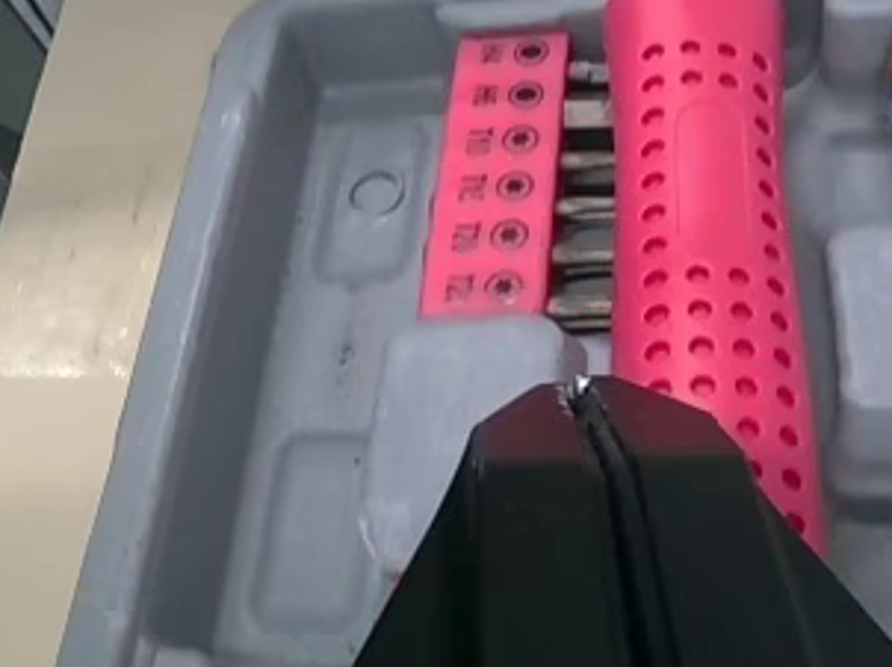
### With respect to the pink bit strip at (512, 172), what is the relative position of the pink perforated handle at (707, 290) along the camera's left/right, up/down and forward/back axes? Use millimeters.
Right by 22 mm, then down by 16 mm, then back by 22 mm

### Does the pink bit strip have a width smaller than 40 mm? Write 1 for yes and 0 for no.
1

